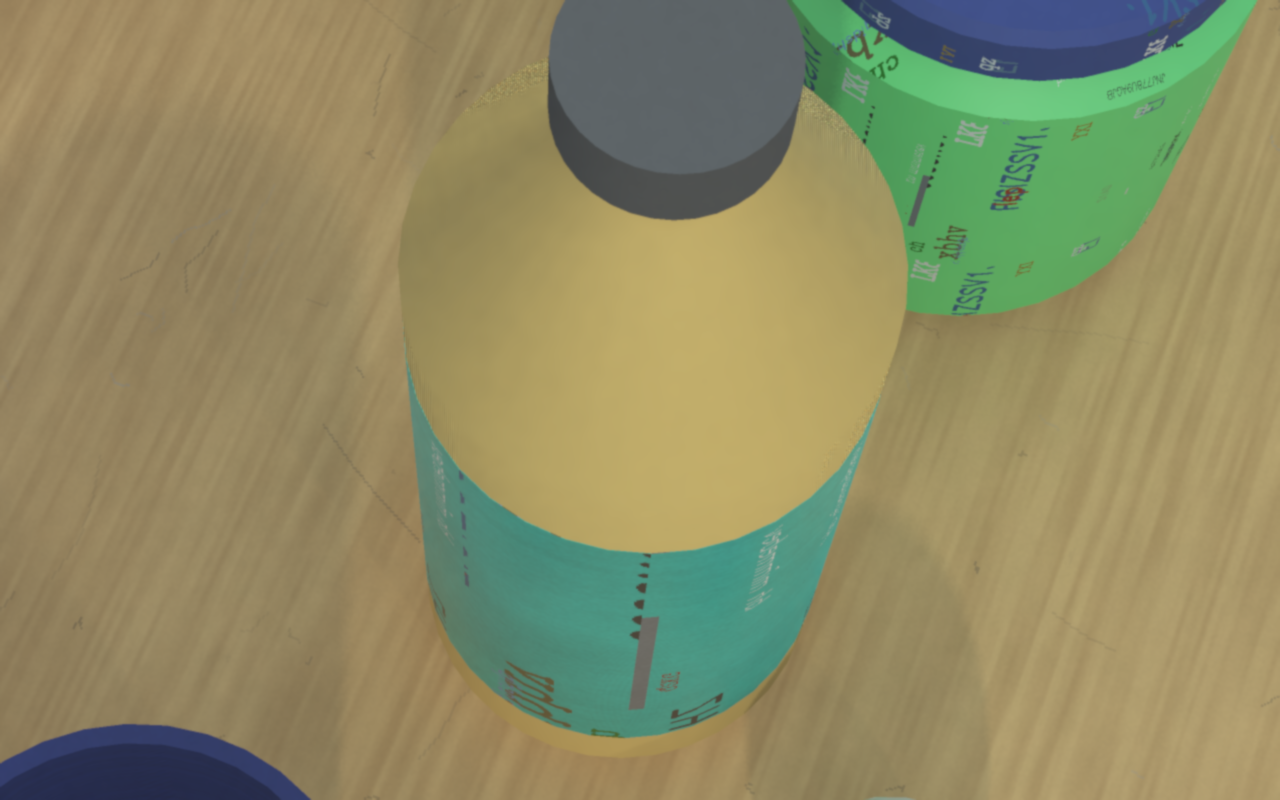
Farther one, the surface at 500,590 or the surface at 515,748? Answer in a sentence. The more distant is the surface at 515,748.
Looking at this photo, what's the depth of the bottle seen at 642,367? Answer in a sentence. It's roughly 14.5 inches from the lens.
How far off is the bottle seen at 642,367 from the surface at 883,318? Answer in a sentence. I get 1.5 inches.
Measured from the camera, is the surface at 1114,115 farther than the surface at 883,318? (Y/N) Y.
Of the surface at 788,389 and the surface at 122,50, which one is farther from the camera? Answer in a sentence. The surface at 122,50 is farther.
What's the depth of the surface at 504,636 in this frame? Tell me briefly. Depth: 18.4 inches.
